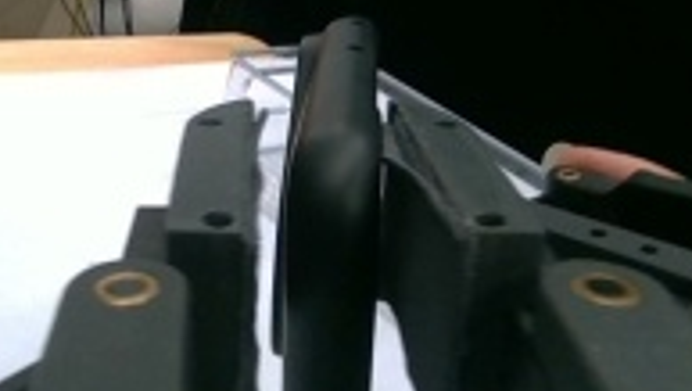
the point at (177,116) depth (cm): 51.9
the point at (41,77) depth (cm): 50.0
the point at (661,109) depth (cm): 123.4
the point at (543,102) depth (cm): 136.2
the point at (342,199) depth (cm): 9.0
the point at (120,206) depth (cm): 40.6
